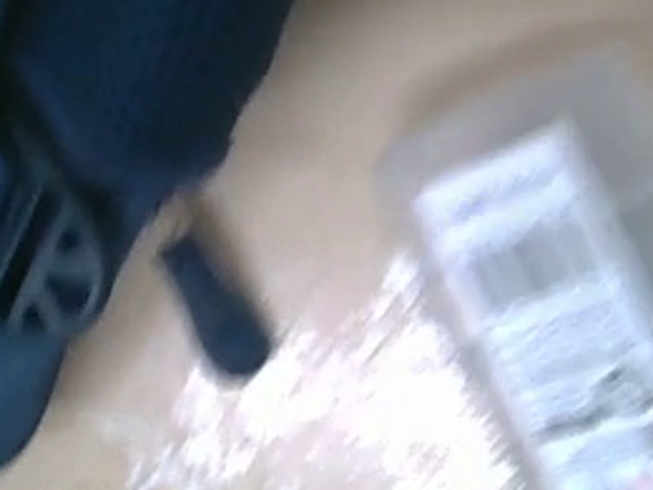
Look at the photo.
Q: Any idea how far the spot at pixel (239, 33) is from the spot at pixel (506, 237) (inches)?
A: Approx. 2.0 inches
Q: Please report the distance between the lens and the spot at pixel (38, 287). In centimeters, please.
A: Approx. 16.6 centimeters
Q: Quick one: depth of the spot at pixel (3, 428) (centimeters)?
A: Approx. 19.3 centimeters
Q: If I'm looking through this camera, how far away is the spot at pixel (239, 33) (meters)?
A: Approx. 0.134 meters
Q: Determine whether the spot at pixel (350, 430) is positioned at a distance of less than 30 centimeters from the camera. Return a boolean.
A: True
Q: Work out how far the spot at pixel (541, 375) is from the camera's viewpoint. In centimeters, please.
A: Approx. 15.5 centimeters
